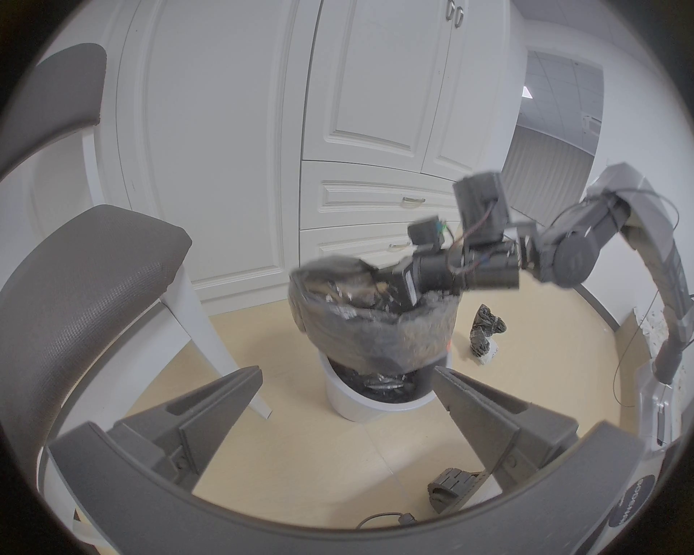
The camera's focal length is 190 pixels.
> Of point column 441, row 157 and point column 290, row 166, which sits deeper in the scene?
Point column 441, row 157 is the more distant one.
> Depth estimate for point column 441, row 209, please.
The camera is 27.9 in from point column 441, row 209.
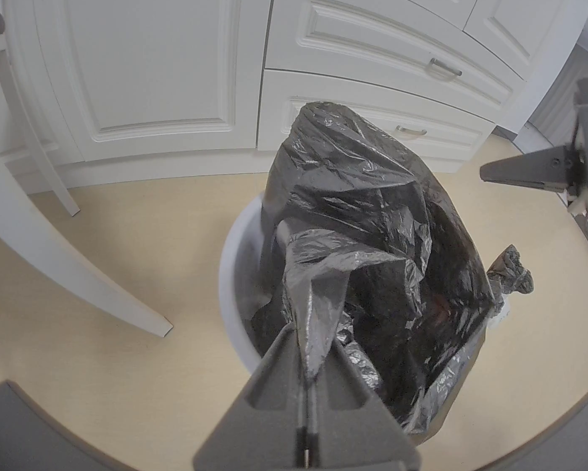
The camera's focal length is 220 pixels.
> Of point column 481, row 220 and point column 216, row 94, which sits deeper in the scene?
Point column 481, row 220 is the more distant one.
> Depth estimate for point column 241, row 160, please.
The camera is 19.4 in from point column 241, row 160.
